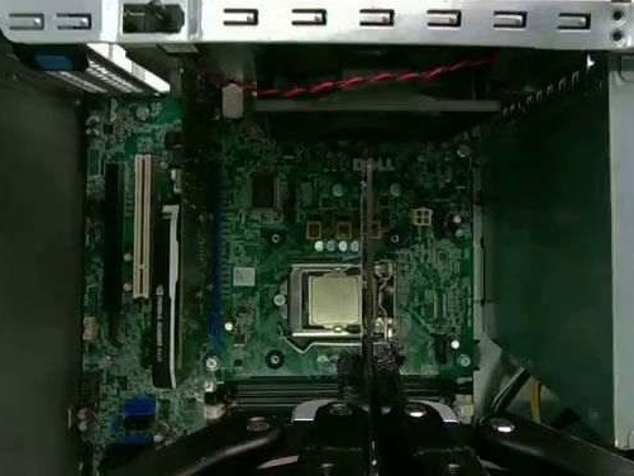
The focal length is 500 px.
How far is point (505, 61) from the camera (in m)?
0.183
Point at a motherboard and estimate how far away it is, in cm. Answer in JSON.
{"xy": [227, 285], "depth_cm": 31.3}
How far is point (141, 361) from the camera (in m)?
0.308
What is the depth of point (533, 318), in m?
0.246
